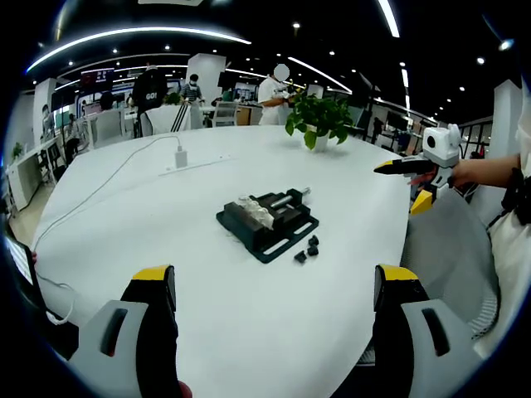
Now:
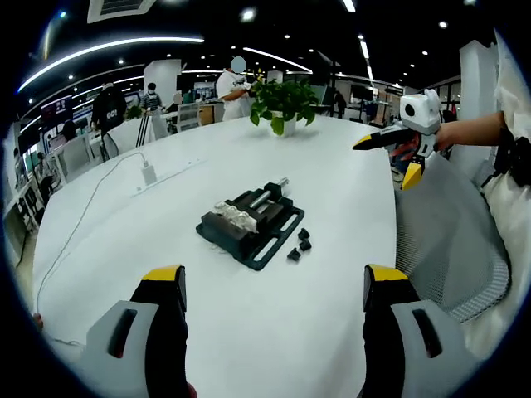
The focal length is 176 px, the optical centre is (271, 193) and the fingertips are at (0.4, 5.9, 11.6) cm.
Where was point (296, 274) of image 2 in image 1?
[300, 275]
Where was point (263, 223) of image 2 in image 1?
[279, 222]
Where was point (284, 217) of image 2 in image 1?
[299, 223]
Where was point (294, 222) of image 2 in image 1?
[307, 229]
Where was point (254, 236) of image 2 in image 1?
[268, 232]
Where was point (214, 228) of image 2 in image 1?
[234, 217]
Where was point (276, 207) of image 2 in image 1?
[294, 212]
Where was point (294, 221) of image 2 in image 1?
[308, 228]
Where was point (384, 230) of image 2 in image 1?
[390, 254]
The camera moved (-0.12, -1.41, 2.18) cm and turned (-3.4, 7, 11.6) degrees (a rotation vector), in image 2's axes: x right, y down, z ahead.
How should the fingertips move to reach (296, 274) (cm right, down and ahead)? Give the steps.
In image 1: (300, 275)
Lens distortion: small
Corrected for the turn = (300, 275) rotated by (3.4, -7, -11.6) degrees = (292, 256)
Shift in y = 256 - 274 = -18 px
Pixels from centre = 256 - 193 = 63 px
Depth = (focal length * move down - pixels from centre * move ahead) / shift = (176 * (-1.41) - 63 * 2.18) / (-18) = (-248.16 - 137.34) / (-18) = -385.5 / (-18) = 21.4 cm
Right of the camera ~ 3.2 cm
Down from the camera ~ 10.7 cm
From the fingertips = (right, down, depth) - fingertips = (3.2, 10.7, 21.4) - (0.4, 5.9, 11.6) = (2.8, 4.8, 9.8) cm
Between the fingers? no
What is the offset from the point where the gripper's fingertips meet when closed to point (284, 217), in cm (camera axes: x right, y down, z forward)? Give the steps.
In image 1: (299, 223)
Lens distortion: small
Corrected for the turn = (299, 223) rotated by (3.4, -7, -11.6) degrees = (282, 208)
Shift in y = 208 - 217 = -9 px, too small to triangulate
Estimated depth ~ 30.4 cm
Right of the camera = (x - centre x) * depth / focal length = (284 - 271) * 30.4 / 176 = 2.2 cm
Down from the camera = (y - centre y) * depth / focal length = (217 - 193) * 30.4 / 176 = 4.1 cm
From the fingertips = (right, down, depth) - fingertips = (2.2, 4.1, 30.4) - (0.4, 5.9, 11.6) = (1.8, -1.8, 18.8) cm
Between the fingers? no
